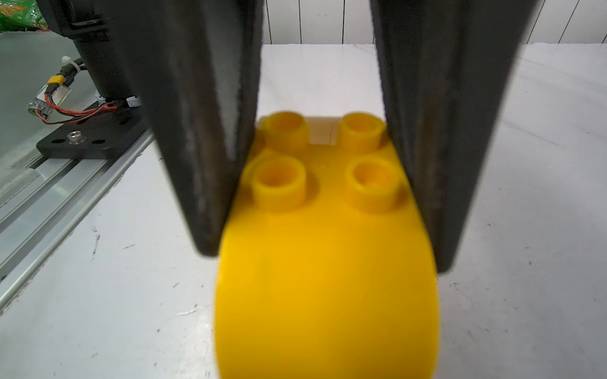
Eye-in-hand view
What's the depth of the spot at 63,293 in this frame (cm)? 14.8 cm
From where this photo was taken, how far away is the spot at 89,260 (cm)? 16.3 cm
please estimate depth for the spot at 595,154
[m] 0.213 m
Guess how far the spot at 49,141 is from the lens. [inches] 9.8 in
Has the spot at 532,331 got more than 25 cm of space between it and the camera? no
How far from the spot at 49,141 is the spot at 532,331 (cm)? 36.1 cm
